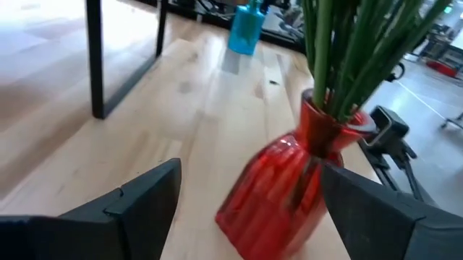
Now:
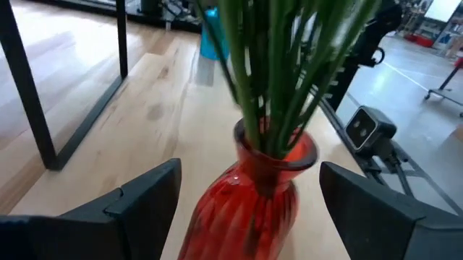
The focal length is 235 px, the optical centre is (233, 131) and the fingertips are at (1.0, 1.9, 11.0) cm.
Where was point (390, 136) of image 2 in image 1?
[401, 135]
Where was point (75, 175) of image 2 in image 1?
[116, 126]
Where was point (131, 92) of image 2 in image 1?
[164, 68]
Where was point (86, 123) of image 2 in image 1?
[125, 86]
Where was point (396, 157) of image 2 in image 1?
[405, 154]
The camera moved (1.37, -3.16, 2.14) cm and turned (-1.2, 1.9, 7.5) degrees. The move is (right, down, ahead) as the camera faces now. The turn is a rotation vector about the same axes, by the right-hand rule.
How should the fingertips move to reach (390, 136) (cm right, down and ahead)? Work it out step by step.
In image 1: (401, 135)
Lens distortion: small
Corrected for the turn = (401, 135) rotated by (1.2, -1.9, -7.5) degrees = (388, 109)
Parallax in y = 109 - 136 = -27 px
Pixels from centre = 109 - 131 = -22 px
Depth = (focal length · move down - pixels from centre · move ahead) / parallax = (235 · (-3.16) - (-22) · 2.14) / (-27) = (-742.6 - (-47.08)) / (-27) = -695.52 / (-27) = 25.8 cm
Right of the camera ≈ 17.5 cm
Down from the camera ≈ 0.5 cm
From the fingertips = (right, down, depth) - fingertips = (17.5, 0.5, 25.8) - (1.0, 1.9, 11.0) = (16.5, -1.4, 14.8) cm
Between the fingers? no
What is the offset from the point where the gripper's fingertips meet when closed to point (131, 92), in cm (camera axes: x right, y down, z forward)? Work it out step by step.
In image 1: (164, 68)
Lens distortion: small
Corrected for the turn = (164, 68) rotated by (1.2, -1.9, -7.5) degrees = (147, 72)
Parallax in y = 72 - 92 = -20 px
Pixels from centre = 72 - 131 = -59 px
Depth = (focal length · move down - pixels from centre · move ahead) / parallax = (235 · (-3.16) - (-59) · 2.14) / (-20) = (-742.6 - (-126.26)) / (-20) = -616.34 / (-20) = 30.8 cm
Right of the camera ≈ -13.5 cm
Down from the camera ≈ -5.3 cm
From the fingertips = (right, down, depth) - fingertips = (-13.5, -5.3, 30.8) - (1.0, 1.9, 11.0) = (-14.5, -7.2, 19.8) cm
Between the fingers? no
